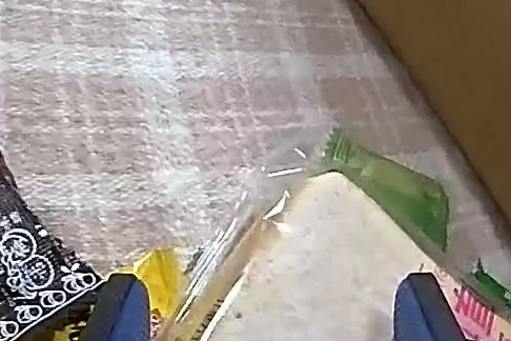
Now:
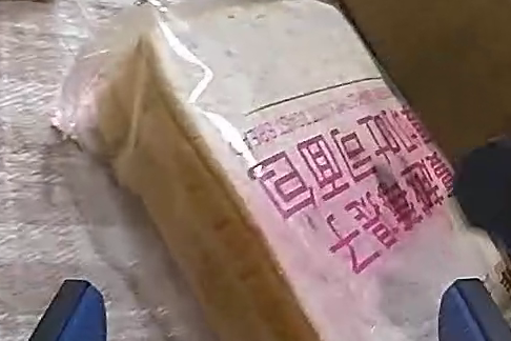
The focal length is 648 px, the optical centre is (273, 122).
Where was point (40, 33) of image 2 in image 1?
out of view
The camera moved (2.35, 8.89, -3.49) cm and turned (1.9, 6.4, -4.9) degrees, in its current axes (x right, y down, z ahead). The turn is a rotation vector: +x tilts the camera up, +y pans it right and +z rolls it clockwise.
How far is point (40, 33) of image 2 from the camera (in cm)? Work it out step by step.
Match in image 1: out of view, so can't triangulate
Depth by eye ≈ 15.9 cm
